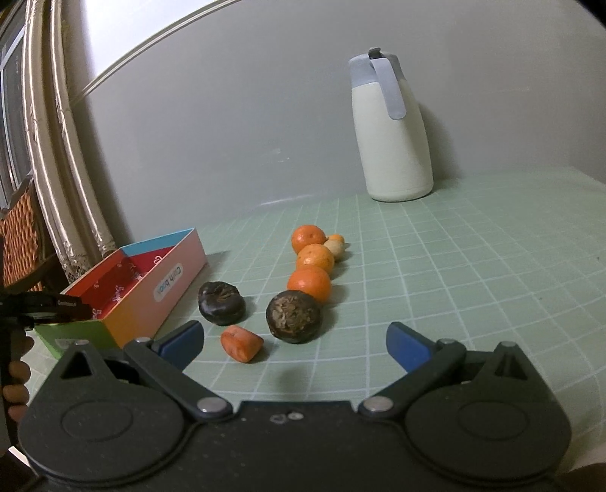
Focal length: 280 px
Q1. A guess about which side of the dark wrinkled fruit at pixel x=222, y=303 the white jug is on turned out incorrect. Which side was guessed, right or left?
A1. Left

Q2. Suppose the wrist-camera picture is spun 180 degrees. Of the white jug or the dark wrinkled fruit at pixel x=222, y=303, which ends up closer to the image's top?
A2. The dark wrinkled fruit

Q3. Relative to the white jug, does the dark round fruit at pixel x=294, y=316 belong to the background or the foreground of the shot?
A3. The foreground

Q4. Suppose a coordinate system puts the white jug at a lower x than the dark wrinkled fruit at pixel x=222, y=303. Toward which image side, left or right, does x increase?
A4. Left

Q5. Reading the photo as a north-up map, which of the white jug or the dark round fruit at pixel x=294, y=316 would you reach first when walking in from its southern edge?
A5. The dark round fruit

Q6. Would the dark wrinkled fruit at pixel x=222, y=303 overhang the gripper less than the white jug does?
A6. Yes

